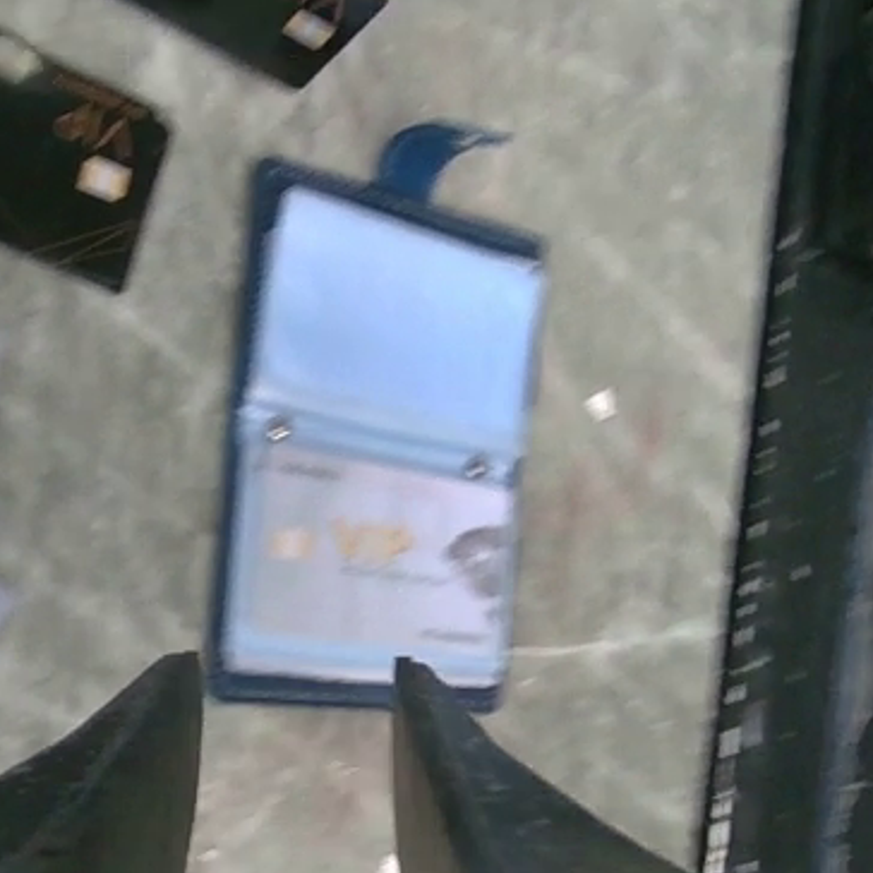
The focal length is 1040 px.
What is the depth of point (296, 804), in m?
0.311
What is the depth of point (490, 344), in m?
0.332
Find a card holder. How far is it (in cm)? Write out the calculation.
Position in the image: (394, 296)
Edge pixels: (352, 704), (408, 129)
Apparent span = √((408 − 352)² + (704 − 129)²) = 578 px
Real span ≈ 18.1 cm
Distance from the camera = focal length × real span ÷ apparent span = 1040 × 18.1 ÷ 578 = 32.6 cm
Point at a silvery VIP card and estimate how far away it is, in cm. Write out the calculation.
Position in the image: (380, 543)
Edge pixels: (362, 680), (382, 465)
Apparent span = √((382 − 362)² + (680 − 465)²) = 216 px
Real span ≈ 6.5 cm
Distance from the camera = focal length × real span ÷ apparent span = 1040 × 6.5 ÷ 216 = 31.3 cm
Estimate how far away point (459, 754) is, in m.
0.105
